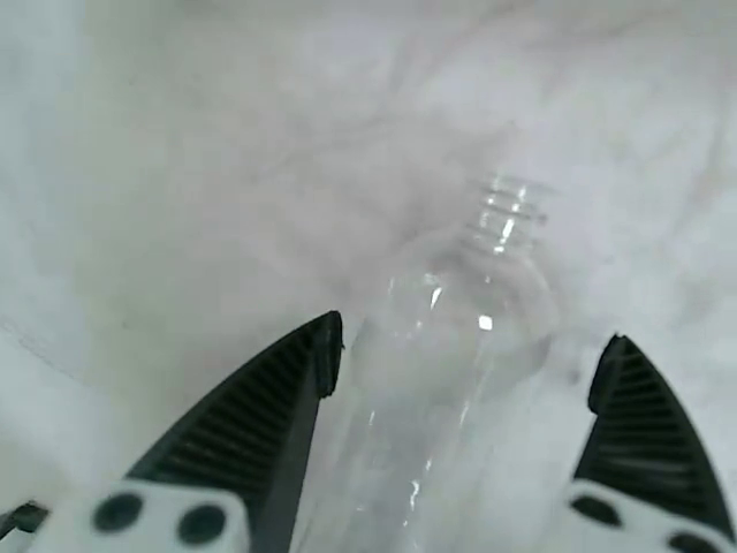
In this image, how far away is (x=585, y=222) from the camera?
129 millimetres

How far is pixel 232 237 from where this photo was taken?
0.473 ft

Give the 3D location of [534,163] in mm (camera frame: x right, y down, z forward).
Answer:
(38, -28, 127)

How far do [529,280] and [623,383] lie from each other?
0.037m

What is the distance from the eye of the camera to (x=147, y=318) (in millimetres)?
155

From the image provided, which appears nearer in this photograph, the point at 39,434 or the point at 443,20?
the point at 443,20

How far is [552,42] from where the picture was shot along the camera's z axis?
121mm

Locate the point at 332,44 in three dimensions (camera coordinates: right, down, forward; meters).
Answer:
(-0.011, -0.058, 0.129)

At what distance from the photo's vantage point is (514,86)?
12.4 centimetres

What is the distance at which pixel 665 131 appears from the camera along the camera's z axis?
0.121 metres

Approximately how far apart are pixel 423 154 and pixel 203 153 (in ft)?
0.195

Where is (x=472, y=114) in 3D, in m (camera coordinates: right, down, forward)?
(0.023, -0.040, 0.127)

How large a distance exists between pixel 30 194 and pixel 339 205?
9.3 centimetres

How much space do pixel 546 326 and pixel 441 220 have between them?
0.129ft

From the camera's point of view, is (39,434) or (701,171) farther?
(39,434)

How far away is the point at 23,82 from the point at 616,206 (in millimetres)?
164

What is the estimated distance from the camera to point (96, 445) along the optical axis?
169 millimetres

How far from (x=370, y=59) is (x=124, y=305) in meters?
0.100

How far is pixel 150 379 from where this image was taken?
0.524 ft

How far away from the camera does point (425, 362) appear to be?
0.144m
